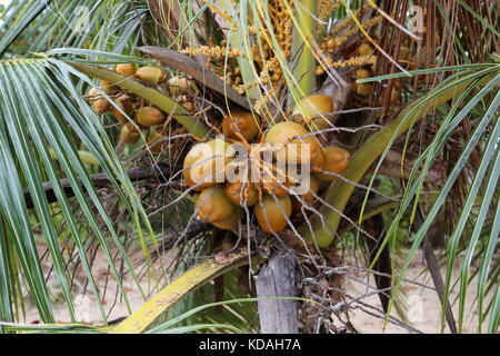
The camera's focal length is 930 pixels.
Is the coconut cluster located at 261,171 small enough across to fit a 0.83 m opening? yes
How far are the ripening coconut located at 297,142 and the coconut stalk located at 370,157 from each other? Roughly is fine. ~0.4 m
